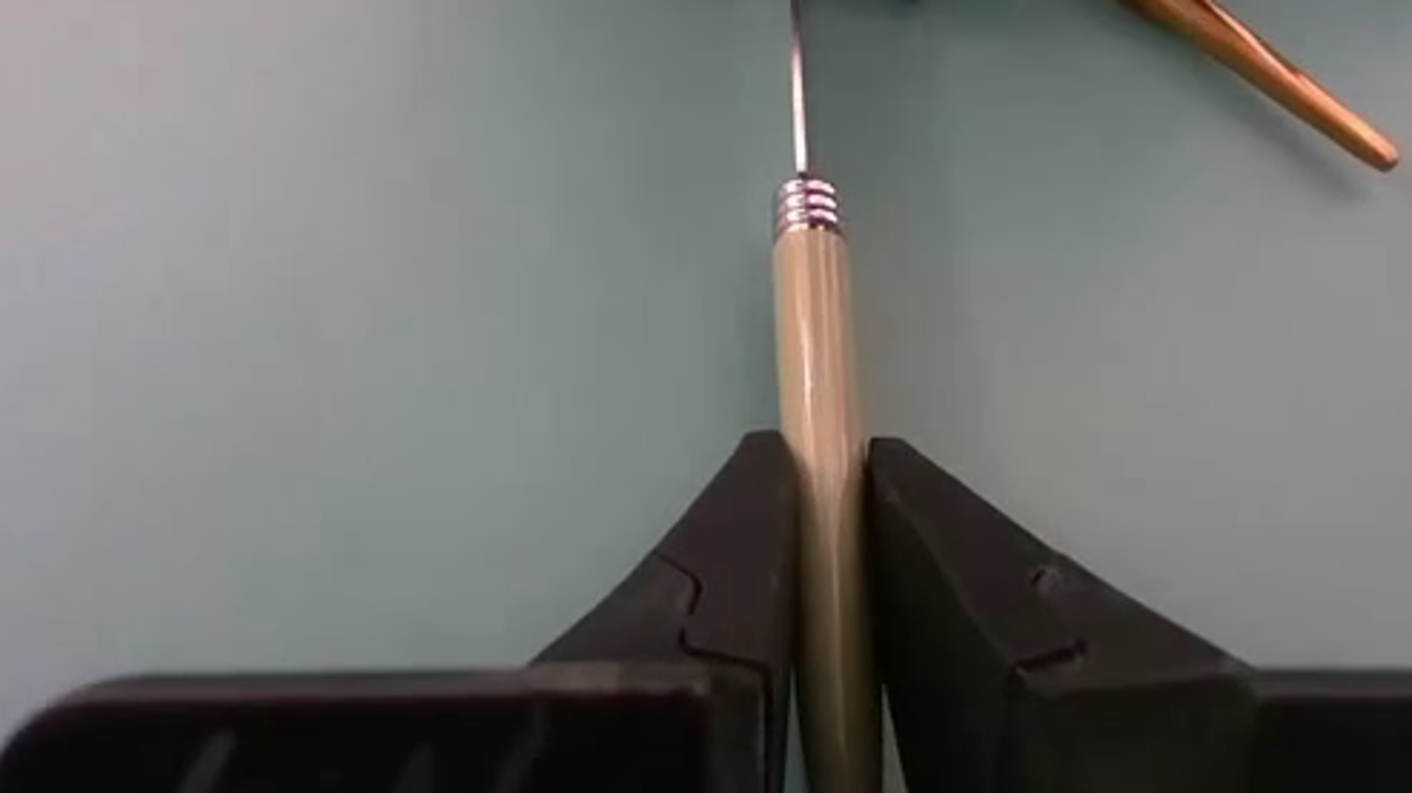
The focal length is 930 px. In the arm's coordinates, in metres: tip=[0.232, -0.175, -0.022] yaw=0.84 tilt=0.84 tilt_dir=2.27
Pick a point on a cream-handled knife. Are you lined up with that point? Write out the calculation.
Cream-handled knife: at (814, 307)
Spot straight below the gripper: (827, 476)
Offset right in the picture ≈ -0.002 m
Offset up in the picture ≈ 0.019 m
Picture right, in the arm's axes = (cos(yaw), sin(yaw)) = (cos(0.84), sin(0.84)) = (0.667, 0.745)
Picture up, in the arm's axes = (-sin(yaw), cos(yaw)) = (-0.745, 0.667)
Move = offset right × picture right + offset up × picture up = -0.002 × (0.667, 0.745) + 0.019 × (-0.745, 0.667) = (-0.015, 0.011) m
Target = tip + move = (0.232, -0.175) + (-0.015, 0.011) = (0.217, -0.164) m
Length of the move = √((-0.015)² + 0.011²) = 0.019 m
Lined up (within 0.02 m)? 0.019 < 0.02, so yes
